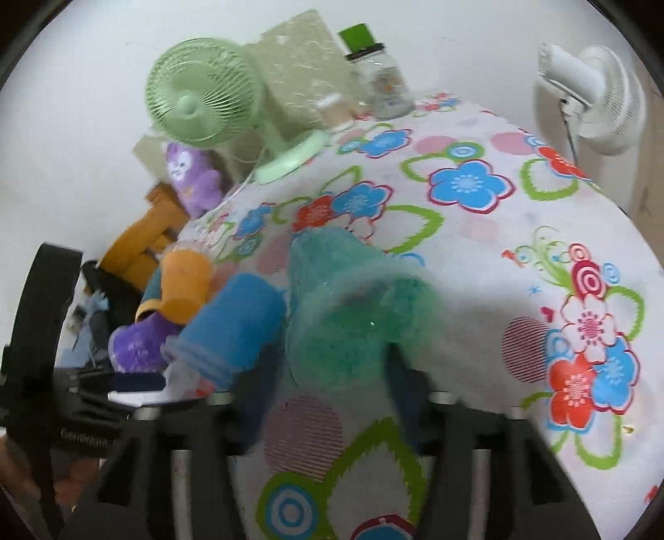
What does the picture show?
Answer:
A gripper's wrist camera looks over a table with a flowered cloth, holding colorful cups, a jar and fans, with a purple plush toy behind.
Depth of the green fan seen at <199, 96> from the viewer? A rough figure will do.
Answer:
27 cm
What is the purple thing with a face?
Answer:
It looks like a plush toy.
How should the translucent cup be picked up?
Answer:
Grip it gently around its sides so that it isn't squeezed out of shape.
